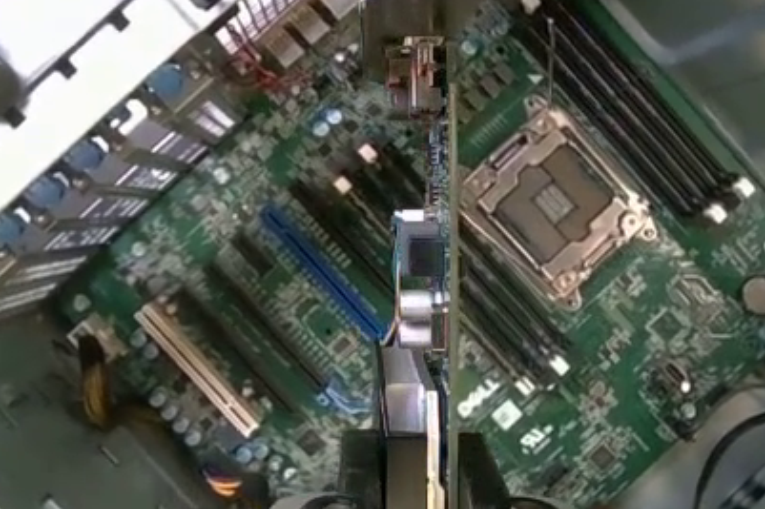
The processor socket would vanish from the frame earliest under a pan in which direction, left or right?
left
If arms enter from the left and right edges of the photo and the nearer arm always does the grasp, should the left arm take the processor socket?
no
